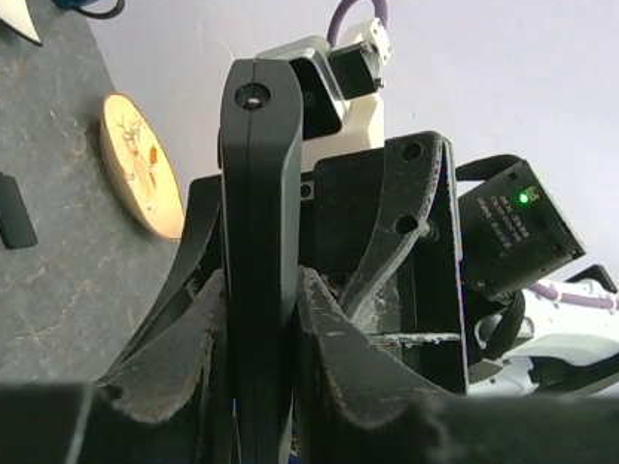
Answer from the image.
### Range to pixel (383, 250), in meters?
About 0.198 m from the camera.

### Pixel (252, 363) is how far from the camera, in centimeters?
That's 11.0 cm.

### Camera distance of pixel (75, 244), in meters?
About 0.507 m from the camera.

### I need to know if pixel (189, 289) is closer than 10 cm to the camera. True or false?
False

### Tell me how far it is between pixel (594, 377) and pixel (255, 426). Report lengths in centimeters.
Around 49.4 cm, point to point.

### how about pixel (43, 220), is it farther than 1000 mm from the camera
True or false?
False

